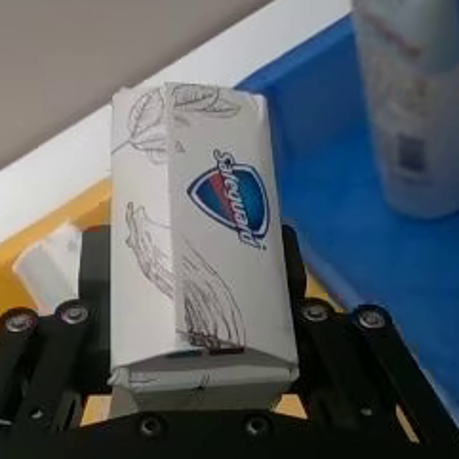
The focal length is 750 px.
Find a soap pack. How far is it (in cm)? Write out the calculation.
Position in the image: (197, 239)
Edge pixels: (111, 248), (280, 243)
Span in pixels = sqrt((280 - 111)^2 + (248 - 243)^2) = 169 px
True span ≈ 3.3 cm
Distance from the camera = focal length * true span / span in pixels = 750 * 3.3 / 169 = 14.6 cm
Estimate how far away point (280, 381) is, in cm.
13.8
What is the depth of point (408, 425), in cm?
12.7
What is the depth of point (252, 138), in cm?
15.6
